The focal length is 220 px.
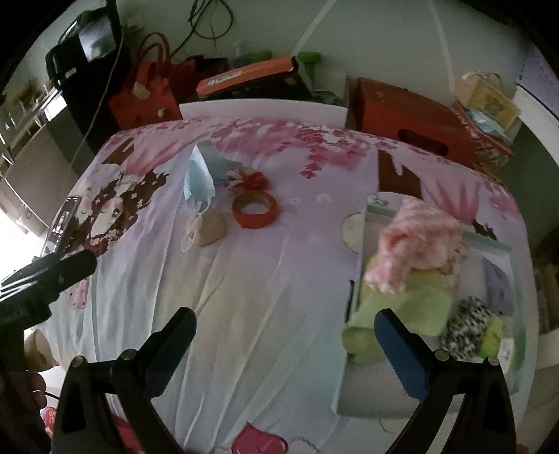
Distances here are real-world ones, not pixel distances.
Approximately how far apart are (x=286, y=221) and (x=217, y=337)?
158mm

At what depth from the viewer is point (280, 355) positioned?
19.1 cm

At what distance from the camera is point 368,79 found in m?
0.474

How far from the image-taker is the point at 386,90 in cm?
43.0

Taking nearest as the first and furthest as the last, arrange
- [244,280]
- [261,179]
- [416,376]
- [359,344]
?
[416,376] < [359,344] < [244,280] < [261,179]

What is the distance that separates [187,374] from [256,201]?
22.8 centimetres

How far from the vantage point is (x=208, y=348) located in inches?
7.61

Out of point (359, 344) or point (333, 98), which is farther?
point (333, 98)

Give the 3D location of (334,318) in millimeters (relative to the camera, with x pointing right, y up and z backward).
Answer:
(53, -73, -208)

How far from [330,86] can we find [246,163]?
1.579ft

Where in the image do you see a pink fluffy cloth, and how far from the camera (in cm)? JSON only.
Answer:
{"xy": [416, 244], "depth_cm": 17.4}

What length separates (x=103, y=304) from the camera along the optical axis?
8.32 inches

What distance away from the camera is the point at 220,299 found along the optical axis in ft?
0.718

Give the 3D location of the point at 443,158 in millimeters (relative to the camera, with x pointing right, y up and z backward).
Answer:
(350, 191, -342)

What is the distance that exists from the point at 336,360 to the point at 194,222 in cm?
21.7

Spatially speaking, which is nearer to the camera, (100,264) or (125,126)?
(100,264)

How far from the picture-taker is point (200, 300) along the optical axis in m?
0.218

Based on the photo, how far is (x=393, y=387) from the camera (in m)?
0.164

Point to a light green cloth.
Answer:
(402, 314)
